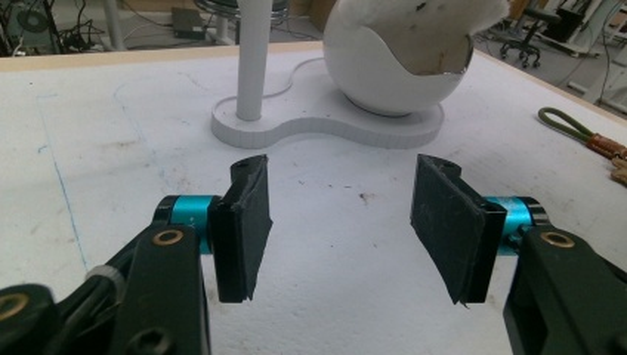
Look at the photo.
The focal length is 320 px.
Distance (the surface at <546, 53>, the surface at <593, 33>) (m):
0.5
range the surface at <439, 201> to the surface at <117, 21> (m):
1.9
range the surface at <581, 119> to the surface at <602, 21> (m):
4.2
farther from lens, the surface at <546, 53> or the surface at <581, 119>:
surface at <546, 53>
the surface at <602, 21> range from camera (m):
3.3
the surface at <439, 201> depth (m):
0.1
